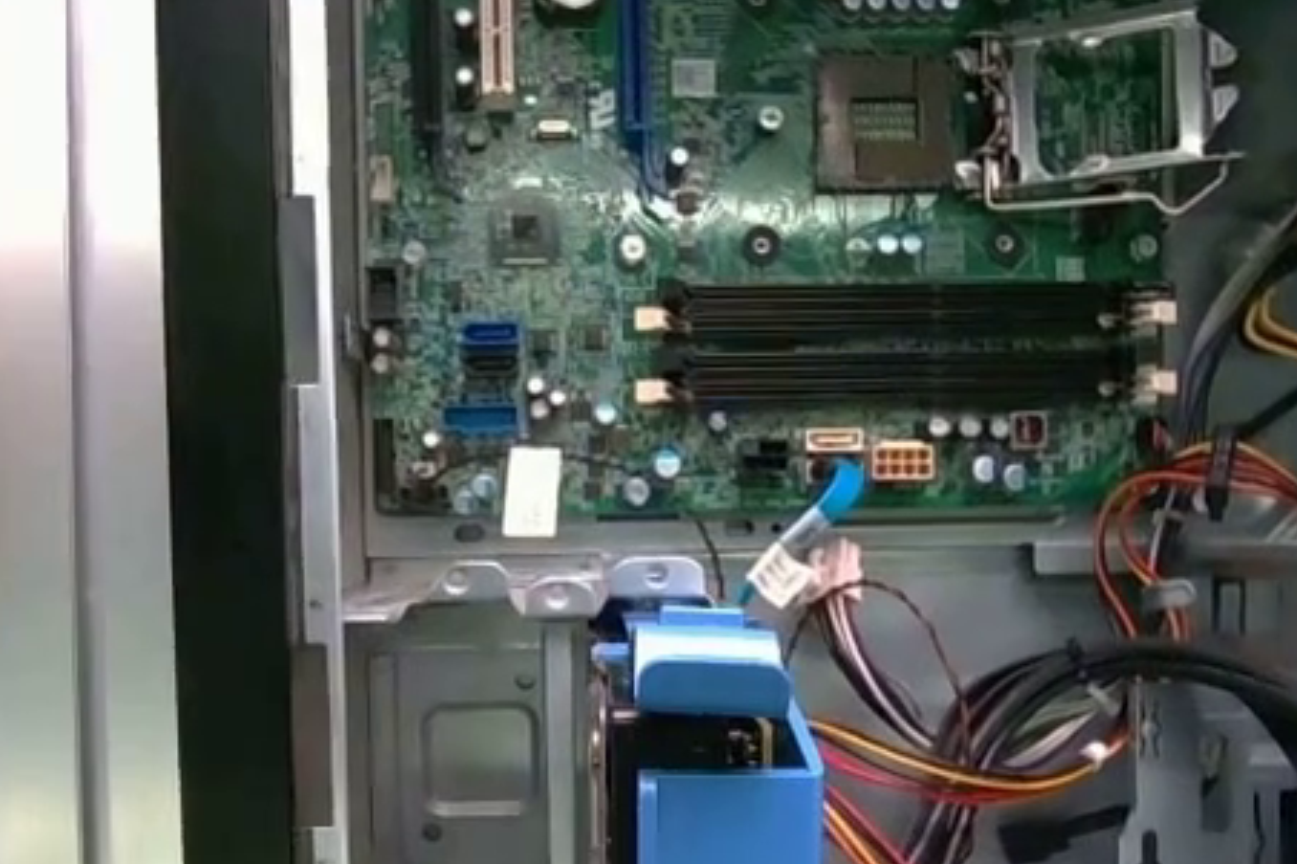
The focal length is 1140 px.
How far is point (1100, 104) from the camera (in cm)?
34.2
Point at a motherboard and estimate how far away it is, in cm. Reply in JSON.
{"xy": [704, 119], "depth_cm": 34.4}
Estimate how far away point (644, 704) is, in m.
0.12
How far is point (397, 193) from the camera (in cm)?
34.0
